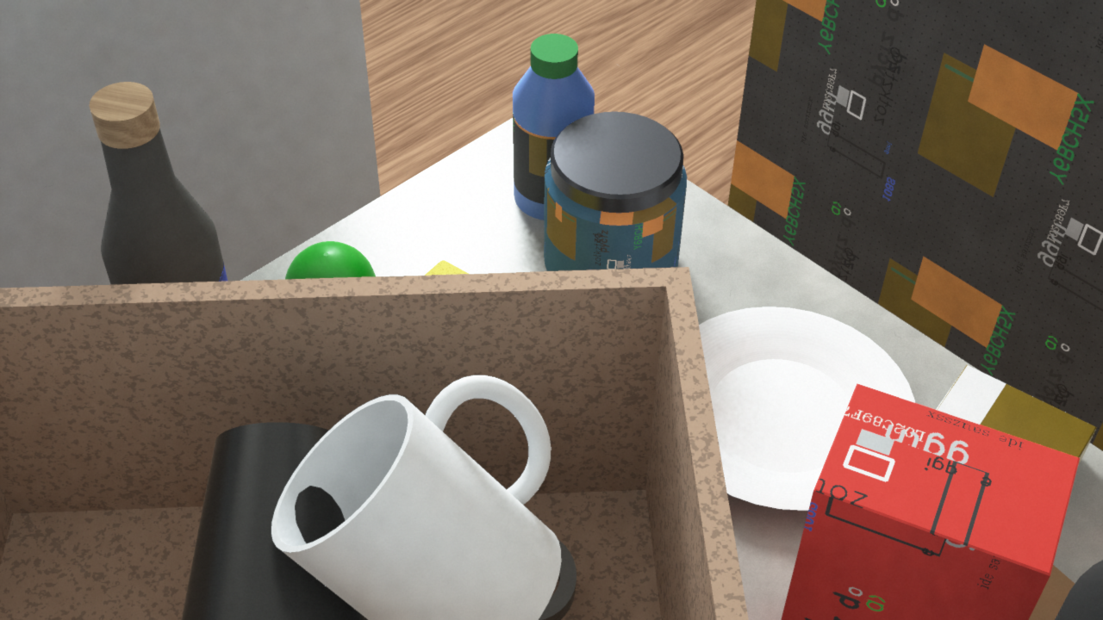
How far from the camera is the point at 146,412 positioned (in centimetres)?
72.7

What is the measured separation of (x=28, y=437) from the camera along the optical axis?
73.7 cm

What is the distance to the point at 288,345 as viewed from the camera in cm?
69.5

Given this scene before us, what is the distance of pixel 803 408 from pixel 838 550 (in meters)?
0.243

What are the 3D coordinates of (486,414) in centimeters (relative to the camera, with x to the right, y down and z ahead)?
(-3.4, 5.5, 74.3)

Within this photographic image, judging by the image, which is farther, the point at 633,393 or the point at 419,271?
the point at 419,271

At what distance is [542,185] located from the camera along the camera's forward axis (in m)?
0.934

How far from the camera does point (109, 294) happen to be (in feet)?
2.201

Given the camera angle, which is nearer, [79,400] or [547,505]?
[79,400]

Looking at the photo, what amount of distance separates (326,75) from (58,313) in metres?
0.607

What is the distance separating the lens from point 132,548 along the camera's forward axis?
2.526 feet

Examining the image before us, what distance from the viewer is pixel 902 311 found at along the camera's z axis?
1278 millimetres

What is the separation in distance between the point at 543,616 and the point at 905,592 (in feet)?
0.629

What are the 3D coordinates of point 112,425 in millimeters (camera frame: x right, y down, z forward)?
(-229, 60, 733)

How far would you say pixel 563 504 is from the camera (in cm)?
79.3

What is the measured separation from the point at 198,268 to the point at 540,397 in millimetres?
190

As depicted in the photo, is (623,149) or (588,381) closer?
(588,381)
